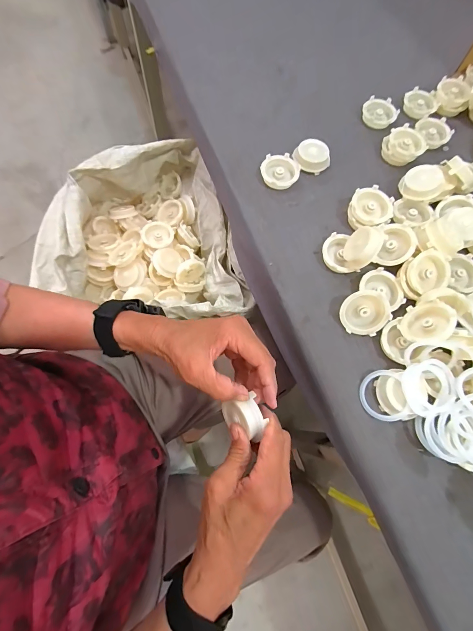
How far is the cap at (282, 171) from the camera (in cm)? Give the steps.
Endpoints: (260, 171), (300, 171)
True size ≈ 6.3 cm
Size in the image = 300 - 260 = 40 px
Focal length ≈ 300 px
Distance from the camera = focal length · true size / size in the image = 300 · 6.3 / 40 = 47.2 cm
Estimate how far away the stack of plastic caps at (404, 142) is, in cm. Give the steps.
Endpoints: (383, 159), (418, 132)
True size ≈ 7.2 cm
Size in the image = √((418 - 383)² + (159 - 132)²) = 44 px
Distance from the camera = focal length · true size / size in the image = 300 · 7.2 / 44 = 49.1 cm
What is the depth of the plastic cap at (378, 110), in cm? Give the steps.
Endpoints: (361, 111), (399, 111)
True size ≈ 6.6 cm
Size in the image = 399 - 361 = 38 px
Distance from the camera = focal length · true size / size in the image = 300 · 6.6 / 38 = 52.1 cm
